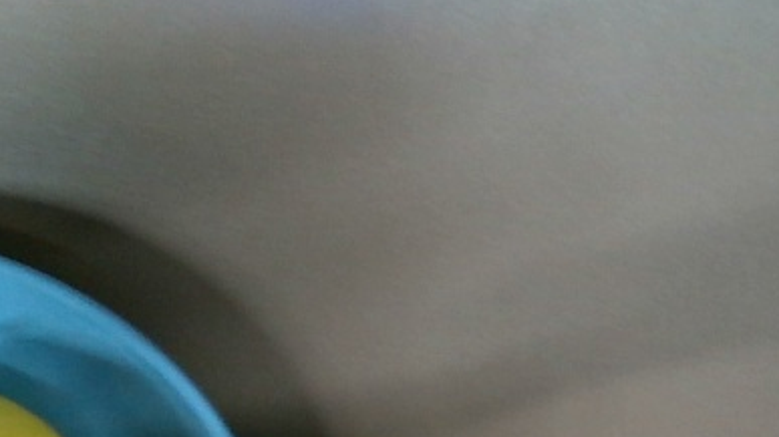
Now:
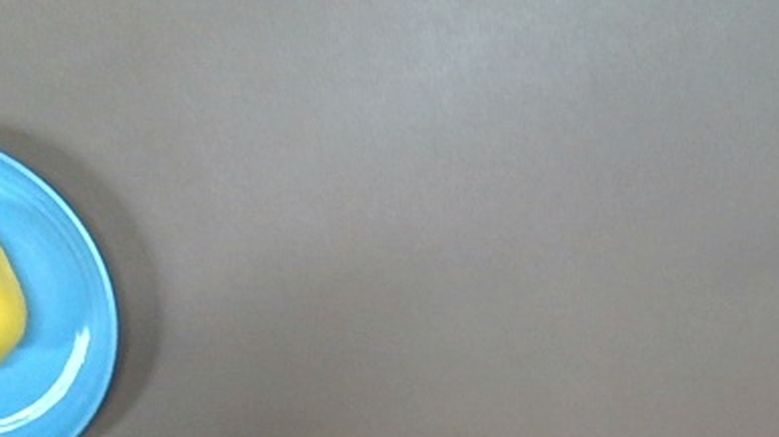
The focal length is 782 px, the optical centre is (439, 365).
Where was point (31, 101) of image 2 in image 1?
[137, 177]
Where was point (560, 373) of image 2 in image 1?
out of view
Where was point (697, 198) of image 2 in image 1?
out of view
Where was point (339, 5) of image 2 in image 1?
[774, 58]
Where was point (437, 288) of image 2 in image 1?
out of view
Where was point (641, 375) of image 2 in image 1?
out of view
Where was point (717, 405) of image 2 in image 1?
out of view
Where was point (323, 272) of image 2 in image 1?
out of view
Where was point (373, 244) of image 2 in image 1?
out of view
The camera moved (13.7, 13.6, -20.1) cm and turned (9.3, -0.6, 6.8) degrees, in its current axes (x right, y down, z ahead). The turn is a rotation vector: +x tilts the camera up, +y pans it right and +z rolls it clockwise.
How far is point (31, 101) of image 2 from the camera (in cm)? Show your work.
Match in image 1: (137, 177)
Lens distortion: small
With the camera's turn undone = (137, 177) rotated by (-9.3, 0.6, -6.8) degrees = (141, 343)
Shift in y = 343 - 101 = 242 px
Pixels from centre = 343 - 365 = -22 px
Depth = (focal length * move down - pixels from centre * move ahead) / shift = (782 * 13.6 - (-22) * (-20.1)) / 242 = (10635.2 - 442.2) / 242 = 10193 / 242 = 42.1 cm
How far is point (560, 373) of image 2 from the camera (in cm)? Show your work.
Match in image 1: out of view, so can't triangulate
Depth ~ 48.3 cm
